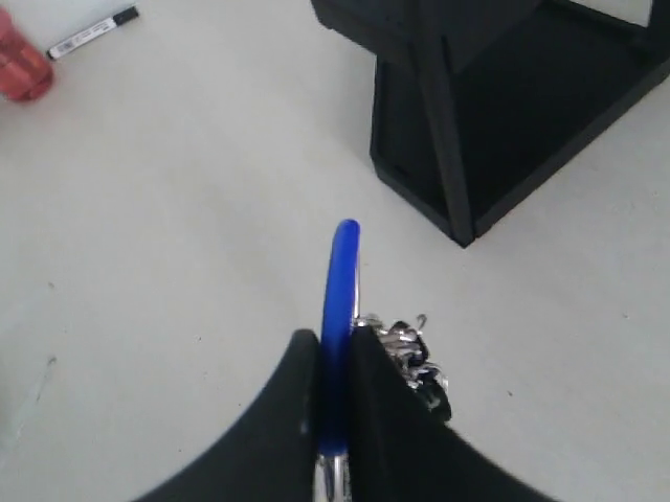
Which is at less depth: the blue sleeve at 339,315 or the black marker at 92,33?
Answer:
Looks like the blue sleeve.
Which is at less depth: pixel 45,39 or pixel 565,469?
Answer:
Looks like pixel 565,469.
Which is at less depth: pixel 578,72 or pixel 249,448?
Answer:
Looks like pixel 249,448.
